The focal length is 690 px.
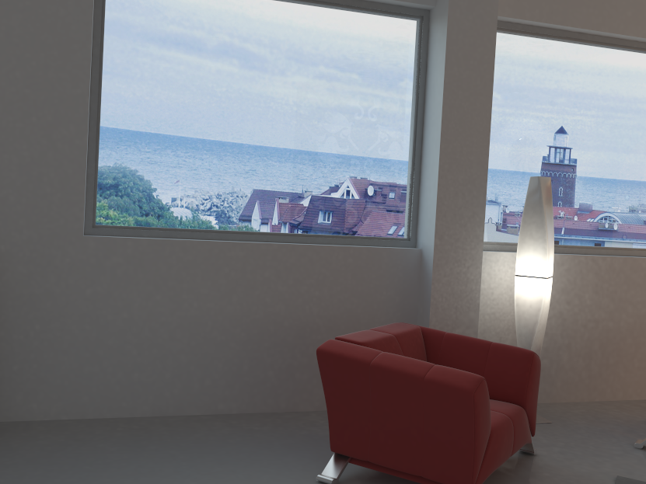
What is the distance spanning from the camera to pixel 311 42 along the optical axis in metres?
4.95

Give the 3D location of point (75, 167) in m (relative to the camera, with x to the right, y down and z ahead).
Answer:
(-1.59, -0.48, 4.41)

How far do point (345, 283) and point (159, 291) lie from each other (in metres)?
1.32

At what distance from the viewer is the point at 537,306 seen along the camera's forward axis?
4.96 m

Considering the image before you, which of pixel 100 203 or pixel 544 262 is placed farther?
pixel 544 262

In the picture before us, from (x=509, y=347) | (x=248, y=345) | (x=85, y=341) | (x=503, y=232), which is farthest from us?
(x=503, y=232)

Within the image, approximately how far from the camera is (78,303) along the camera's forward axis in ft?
14.7

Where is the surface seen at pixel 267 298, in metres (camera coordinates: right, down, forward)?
(-0.39, 0.40, 4.84)

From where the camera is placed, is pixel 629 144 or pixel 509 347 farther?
pixel 629 144

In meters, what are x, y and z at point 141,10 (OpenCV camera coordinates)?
(-1.22, -1.55, 4.59)

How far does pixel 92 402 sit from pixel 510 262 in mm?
3221

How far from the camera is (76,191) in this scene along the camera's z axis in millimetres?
4424

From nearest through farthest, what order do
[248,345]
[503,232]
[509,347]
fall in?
[509,347], [248,345], [503,232]

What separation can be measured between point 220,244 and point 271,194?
1.76ft

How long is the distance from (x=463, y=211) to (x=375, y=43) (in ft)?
4.60

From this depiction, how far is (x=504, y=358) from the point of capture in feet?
13.7

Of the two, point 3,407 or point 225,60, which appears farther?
point 225,60

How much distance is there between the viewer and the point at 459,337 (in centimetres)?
436

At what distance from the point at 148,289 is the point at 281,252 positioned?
933 millimetres

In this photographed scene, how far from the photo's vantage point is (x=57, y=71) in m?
4.35

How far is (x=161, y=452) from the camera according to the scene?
4008 mm

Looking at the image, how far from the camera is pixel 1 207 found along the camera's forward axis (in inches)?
169

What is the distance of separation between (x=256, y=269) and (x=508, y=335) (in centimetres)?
209
